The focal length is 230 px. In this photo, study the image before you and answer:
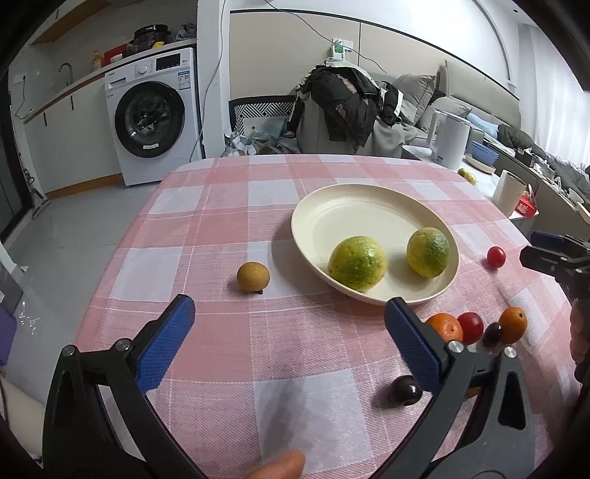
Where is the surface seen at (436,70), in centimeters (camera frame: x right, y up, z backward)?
(140.9, 152.0, -139.4)

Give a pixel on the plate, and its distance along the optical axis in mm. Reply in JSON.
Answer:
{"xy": [332, 206], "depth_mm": 290}

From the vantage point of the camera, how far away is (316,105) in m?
1.039

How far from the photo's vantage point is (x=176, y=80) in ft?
3.042

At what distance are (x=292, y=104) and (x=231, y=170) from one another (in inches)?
59.13

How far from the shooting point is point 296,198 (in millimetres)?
322

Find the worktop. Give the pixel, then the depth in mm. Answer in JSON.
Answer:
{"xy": [228, 206], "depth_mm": 304}

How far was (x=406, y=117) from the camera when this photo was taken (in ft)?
3.677

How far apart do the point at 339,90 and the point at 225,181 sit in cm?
89.0

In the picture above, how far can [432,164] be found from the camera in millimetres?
491

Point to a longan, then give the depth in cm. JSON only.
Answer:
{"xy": [253, 277], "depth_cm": 18.4}

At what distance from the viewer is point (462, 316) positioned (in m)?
0.147

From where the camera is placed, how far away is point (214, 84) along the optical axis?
1029mm

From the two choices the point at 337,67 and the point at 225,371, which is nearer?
the point at 225,371

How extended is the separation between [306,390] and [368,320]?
0.080 meters

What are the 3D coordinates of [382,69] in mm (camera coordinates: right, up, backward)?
(791, 1355, -1433)

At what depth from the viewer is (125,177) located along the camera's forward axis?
47.99 inches

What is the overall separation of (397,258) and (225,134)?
134.0cm

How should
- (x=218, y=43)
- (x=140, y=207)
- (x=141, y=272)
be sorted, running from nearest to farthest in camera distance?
(x=141, y=272), (x=218, y=43), (x=140, y=207)

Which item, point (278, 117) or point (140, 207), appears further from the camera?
point (278, 117)
